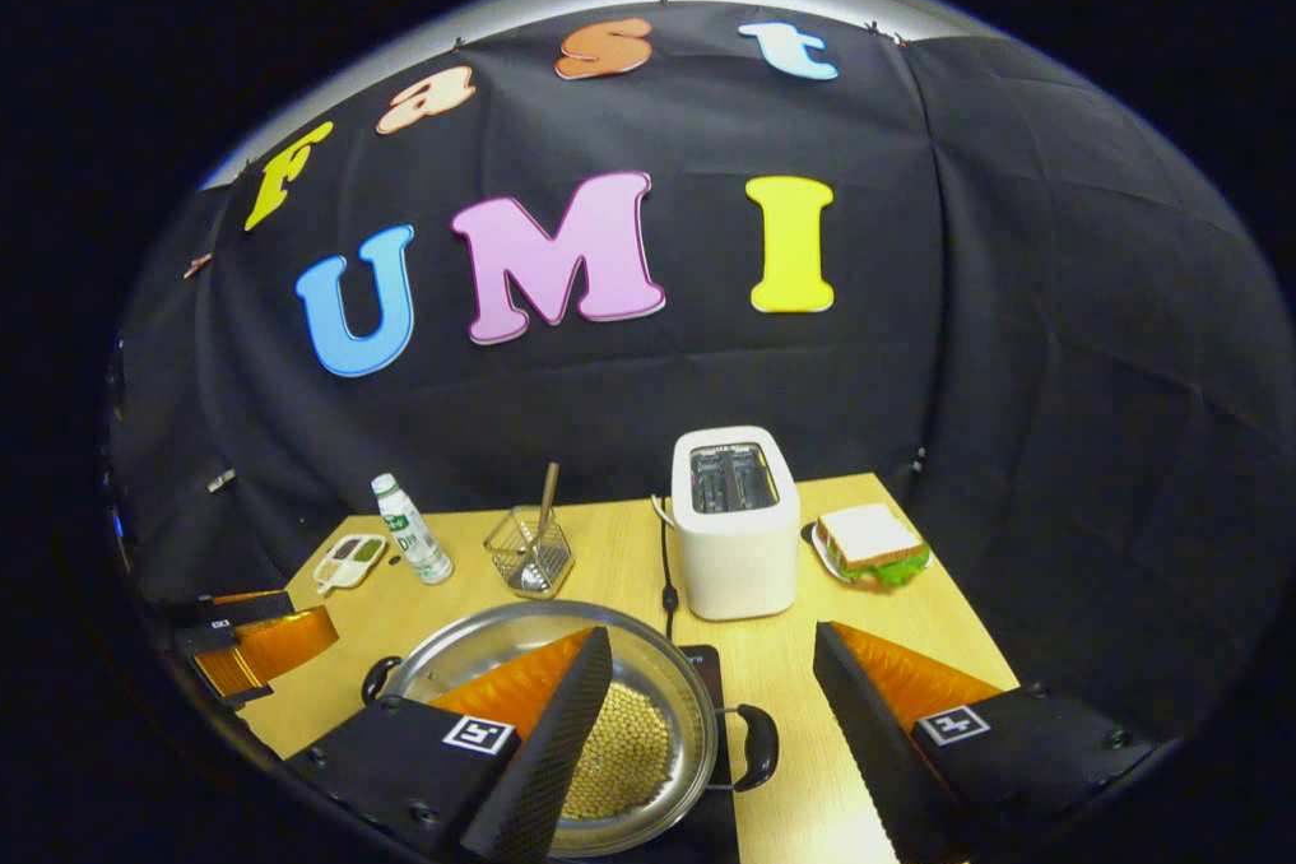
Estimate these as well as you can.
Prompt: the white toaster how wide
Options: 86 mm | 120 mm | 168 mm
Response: 120 mm

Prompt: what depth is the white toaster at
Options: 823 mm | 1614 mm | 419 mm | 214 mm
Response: 419 mm

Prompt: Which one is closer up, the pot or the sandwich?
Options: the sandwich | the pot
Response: the pot

